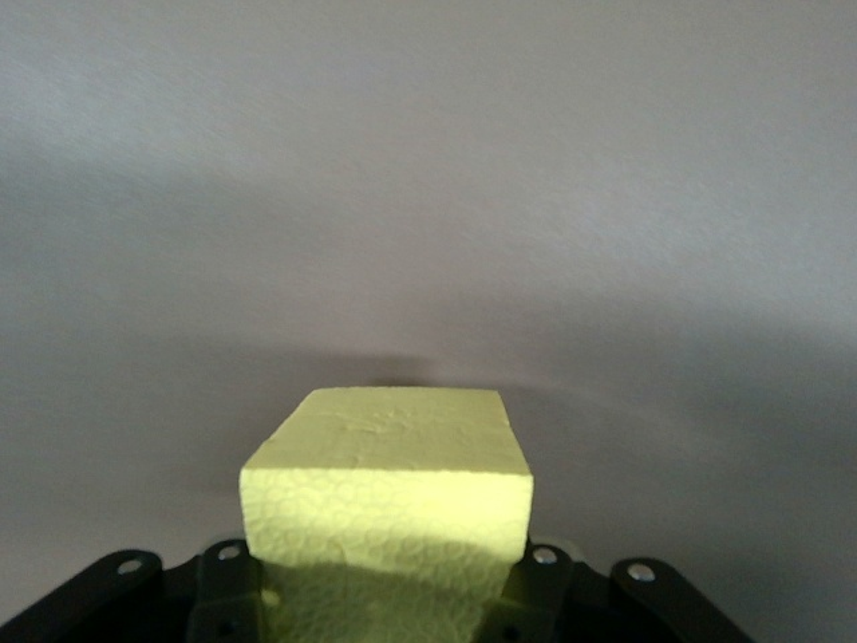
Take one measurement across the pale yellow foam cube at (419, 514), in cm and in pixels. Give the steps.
Actual size ≈ 5.9 cm
Edge pixels: (244, 513), (527, 515)
Size in the image = √((527 − 244)² + (515 − 513)²) = 283 px
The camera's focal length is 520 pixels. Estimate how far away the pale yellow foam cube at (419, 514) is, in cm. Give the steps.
Distance = focal length × actual size ÷ size in the image = 520 × 5.9 ÷ 283 = 10.8 cm
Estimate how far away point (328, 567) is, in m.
0.11
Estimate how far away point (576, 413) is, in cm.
21.7
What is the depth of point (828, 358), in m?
0.22
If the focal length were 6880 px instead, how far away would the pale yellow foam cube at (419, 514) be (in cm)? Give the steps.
Distance = focal length × actual size ÷ size in the image = 6880 × 5.9 ÷ 283 = 143.4 cm
